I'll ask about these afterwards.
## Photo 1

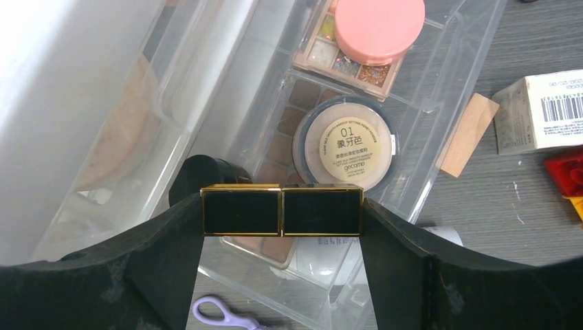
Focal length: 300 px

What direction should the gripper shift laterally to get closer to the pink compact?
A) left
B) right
B
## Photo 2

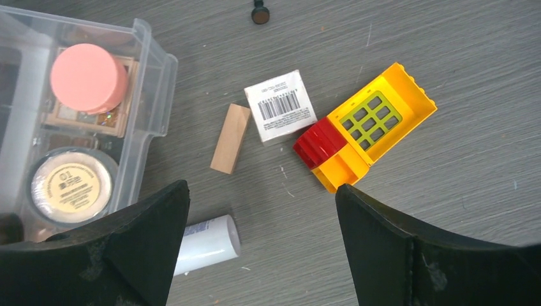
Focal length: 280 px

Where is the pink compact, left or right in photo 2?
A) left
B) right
A
